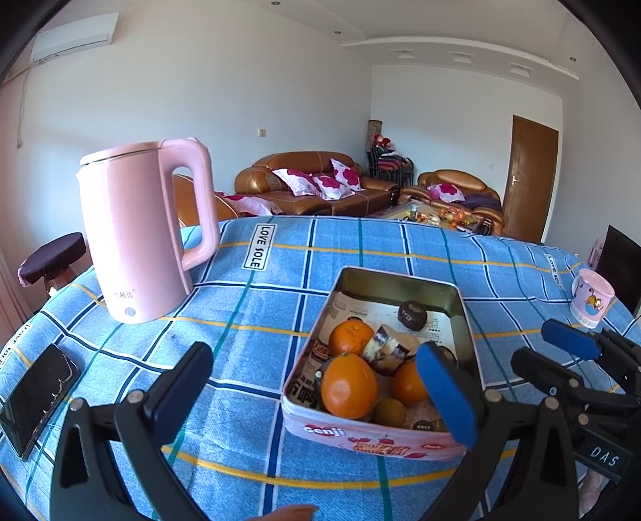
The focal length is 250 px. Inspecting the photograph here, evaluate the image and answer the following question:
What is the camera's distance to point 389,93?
336.7 centimetres

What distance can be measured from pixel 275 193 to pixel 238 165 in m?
0.62

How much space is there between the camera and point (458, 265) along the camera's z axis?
363 millimetres

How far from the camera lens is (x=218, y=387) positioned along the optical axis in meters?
0.19

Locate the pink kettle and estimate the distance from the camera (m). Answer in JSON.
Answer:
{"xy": [140, 233], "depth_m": 0.227}

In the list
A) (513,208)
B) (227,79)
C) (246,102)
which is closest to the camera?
(227,79)

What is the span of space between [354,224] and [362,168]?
13.185 ft

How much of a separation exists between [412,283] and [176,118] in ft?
7.62

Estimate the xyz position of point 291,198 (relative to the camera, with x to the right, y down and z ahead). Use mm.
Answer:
(-181, -638, 2005)

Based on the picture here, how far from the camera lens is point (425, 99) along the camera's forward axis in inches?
120.23

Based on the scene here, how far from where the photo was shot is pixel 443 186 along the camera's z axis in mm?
2939

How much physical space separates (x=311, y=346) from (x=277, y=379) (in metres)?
0.04

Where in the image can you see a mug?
(592, 299)

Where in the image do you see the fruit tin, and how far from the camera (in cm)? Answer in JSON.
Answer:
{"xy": [385, 435], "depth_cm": 12.4}

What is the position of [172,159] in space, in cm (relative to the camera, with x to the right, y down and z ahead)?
(-16.2, -13.3, 22.6)

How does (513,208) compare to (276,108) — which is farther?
(513,208)

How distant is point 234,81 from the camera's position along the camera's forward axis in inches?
71.57

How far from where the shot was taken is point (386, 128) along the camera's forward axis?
12.160 ft

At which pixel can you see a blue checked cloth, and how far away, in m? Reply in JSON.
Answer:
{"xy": [248, 305], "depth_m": 0.296}

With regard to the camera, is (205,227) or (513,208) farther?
(513,208)

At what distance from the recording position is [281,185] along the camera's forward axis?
2.25 metres
